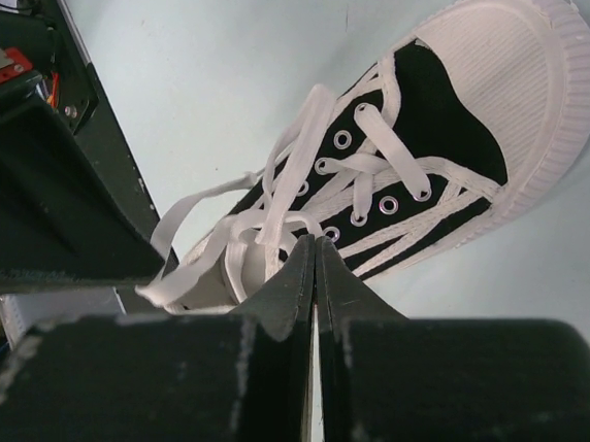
1. what depth is the shoe at
6.6 inches
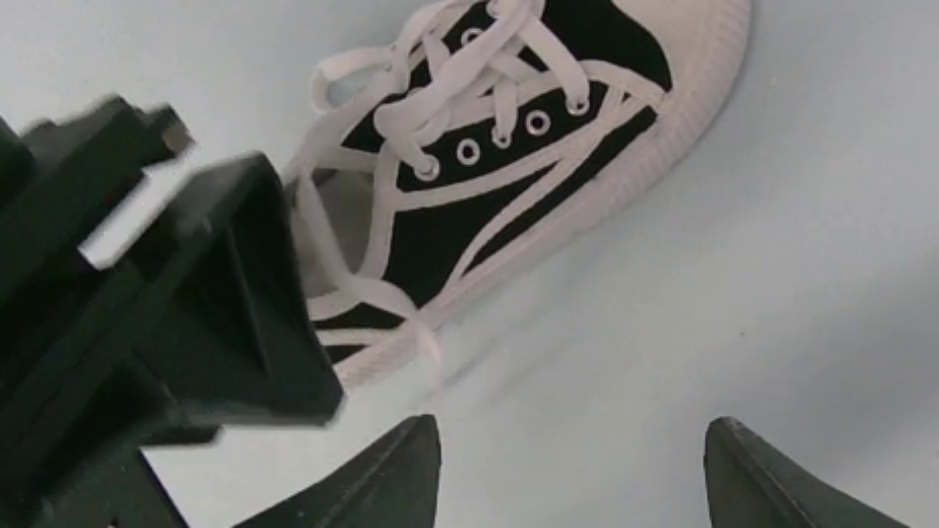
2. what depth is the shoe at
11.0 inches
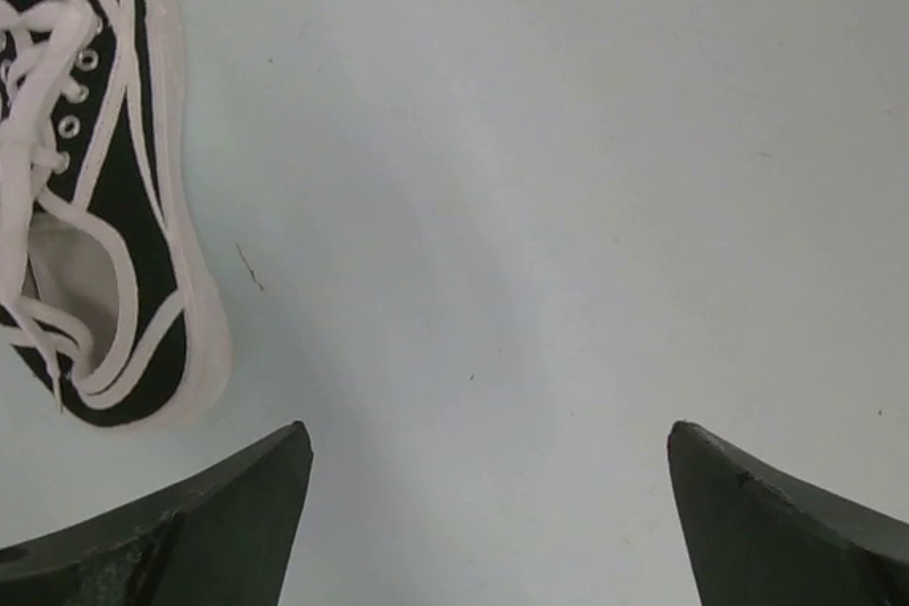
3. what depth is the shoe at
10.1 inches
